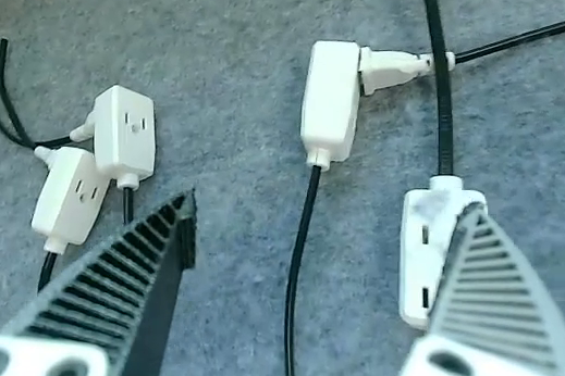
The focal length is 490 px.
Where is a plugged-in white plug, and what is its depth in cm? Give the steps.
Pixel: (76, 208)
Edges: (68, 242), (73, 147)
Apparent span = √((73 − 68)² + (242 − 147)²) = 95 px
Actual span ≈ 5.7 cm
Distance from the camera = focal length × actual span ÷ apparent span = 490 × 5.7 ÷ 95 = 29.4 cm
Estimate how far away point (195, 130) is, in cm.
31.2
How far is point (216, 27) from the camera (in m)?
0.35
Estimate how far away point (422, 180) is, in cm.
22.4
